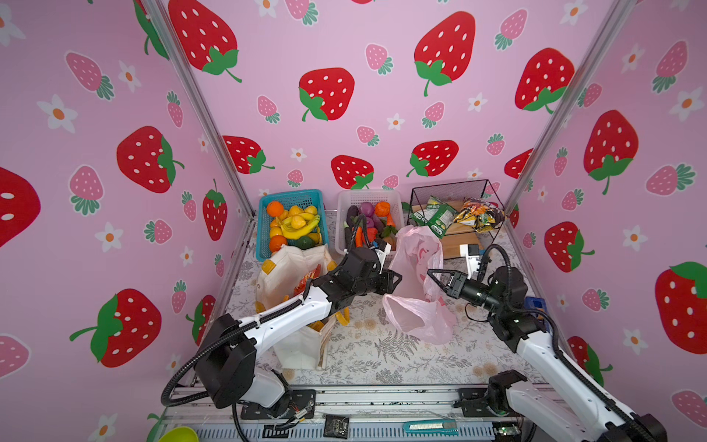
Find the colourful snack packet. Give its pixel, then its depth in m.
(482, 215), 0.923 m
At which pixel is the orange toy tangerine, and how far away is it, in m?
(275, 209), 1.148 m
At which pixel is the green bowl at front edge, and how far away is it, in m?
(180, 431), 0.673 m
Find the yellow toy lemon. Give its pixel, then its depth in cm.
(298, 222), 108.5 cm
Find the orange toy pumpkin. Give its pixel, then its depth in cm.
(382, 209), 116.7 cm
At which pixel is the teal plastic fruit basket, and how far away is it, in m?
(305, 198), 1.207 m
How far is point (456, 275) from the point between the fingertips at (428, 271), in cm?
7.9
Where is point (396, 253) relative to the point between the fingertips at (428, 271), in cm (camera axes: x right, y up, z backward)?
-8.5, 4.8, -2.7
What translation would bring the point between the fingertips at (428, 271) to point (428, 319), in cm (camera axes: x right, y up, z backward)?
-2.5, -9.9, 10.2
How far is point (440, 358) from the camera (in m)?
0.836
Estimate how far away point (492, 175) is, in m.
1.144
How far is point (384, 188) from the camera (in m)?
1.190
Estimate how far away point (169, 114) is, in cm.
77.1
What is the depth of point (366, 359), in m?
0.835
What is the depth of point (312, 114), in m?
0.941
